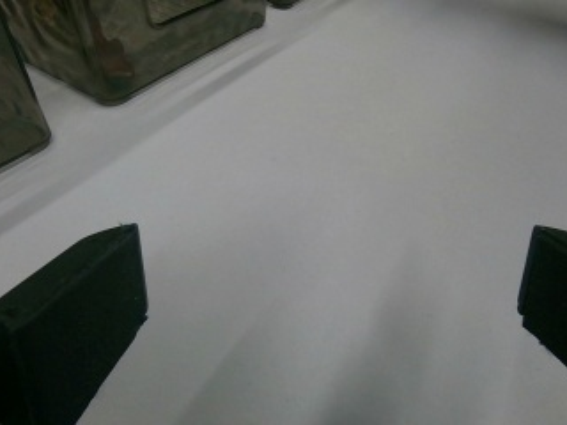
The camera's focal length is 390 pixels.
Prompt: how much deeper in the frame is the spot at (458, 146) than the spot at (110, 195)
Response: 48 mm.

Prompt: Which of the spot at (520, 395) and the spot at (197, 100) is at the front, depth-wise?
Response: The spot at (520, 395).

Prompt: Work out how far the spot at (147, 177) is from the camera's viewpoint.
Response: 180 mm.

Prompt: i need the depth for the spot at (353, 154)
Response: 205 mm.

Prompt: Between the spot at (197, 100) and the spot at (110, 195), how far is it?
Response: 82 mm.

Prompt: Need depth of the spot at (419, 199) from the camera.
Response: 187 mm.

